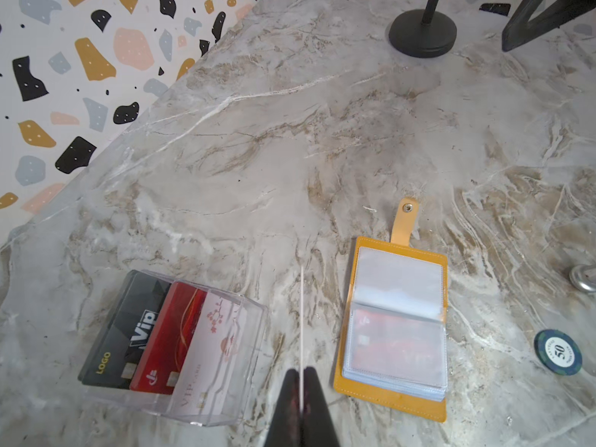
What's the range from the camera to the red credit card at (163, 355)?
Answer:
8.8 inches.
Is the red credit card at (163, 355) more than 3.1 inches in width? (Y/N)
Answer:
N.
